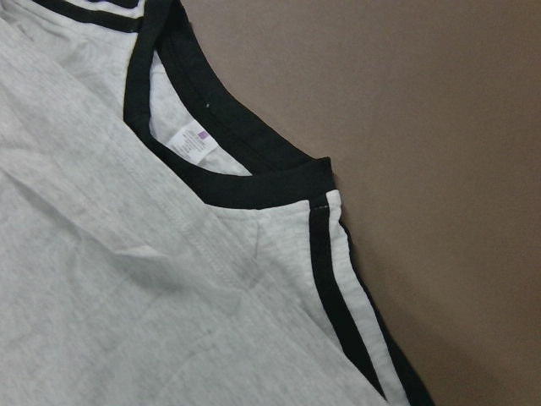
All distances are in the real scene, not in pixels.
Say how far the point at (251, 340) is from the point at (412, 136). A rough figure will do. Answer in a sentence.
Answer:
Measured in 3D, the distance from the point at (251, 340) to the point at (412, 136) is 14 cm.
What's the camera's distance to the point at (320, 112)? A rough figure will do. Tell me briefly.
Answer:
The depth at the point at (320, 112) is 24 cm.
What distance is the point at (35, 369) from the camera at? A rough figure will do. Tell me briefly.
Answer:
The depth of the point at (35, 369) is 24 cm.
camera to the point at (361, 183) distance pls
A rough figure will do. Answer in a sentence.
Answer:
The z-distance from the camera to the point at (361, 183) is 22 cm.
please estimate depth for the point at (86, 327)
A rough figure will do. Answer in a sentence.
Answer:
The point at (86, 327) has a depth from the camera of 24 cm.
